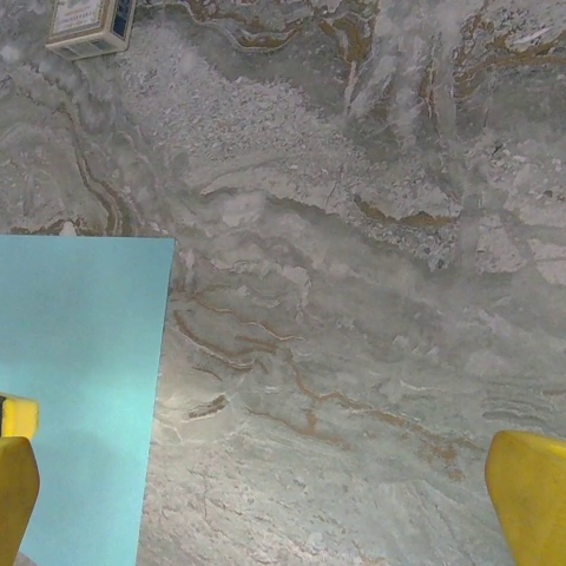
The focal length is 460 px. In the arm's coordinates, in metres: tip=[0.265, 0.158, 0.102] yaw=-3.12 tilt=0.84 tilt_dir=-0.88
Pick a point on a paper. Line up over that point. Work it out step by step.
Paper: at (68, 329)
Going straight down, the gripper lands at: (401, 417)
Offset right in the picture: about -0.196 m
Offset up in the picture: about 0.043 m
Picture right, in the arm's axes = (cos(yaw), sin(yaw)) = (cos(-3.12), sin(-3.12)) = (-1.000, -0.022)
Picture up, in the arm's axes = (-sin(yaw), cos(yaw)) = (0.022, -1.000)
Move = offset right * picture right + offset up * picture up = -0.196 * (-1.000, -0.022) + 0.043 * (0.022, -1.000) = (0.197, -0.039) m
New position = tip + move = (0.265, 0.158) + (0.197, -0.039) = (0.462, 0.119) m
Length of the move = sqrt(0.197^2 + (-0.039)^2) = 0.201 m
Lined up already (within 0.02 m)? 0.201 >= 0.02, so no
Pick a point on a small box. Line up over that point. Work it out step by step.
Small box: at (89, 28)
Going straight down, the gripper lands at: (401, 417)
Offset right in the picture: about -0.155 m
Offset up in the picture: about 0.214 m
Picture right, in the arm's axes = (cos(yaw), sin(yaw)) = (cos(-3.12), sin(-3.12)) = (-1.000, -0.022)
Picture up, in the arm's axes = (-sin(yaw), cos(yaw)) = (0.022, -1.000)
Move = offset right * picture right + offset up * picture up = -0.155 * (-1.000, -0.022) + 0.214 * (0.022, -1.000) = (0.160, -0.211) m
New position = tip + move = (0.265, 0.158) + (0.160, -0.211) = (0.425, -0.053) m
Length of the move = sqrt(0.160^2 + (-0.211)^2) = 0.265 m
Lined up already (within 0.02 m)? 0.265 >= 0.02, so no
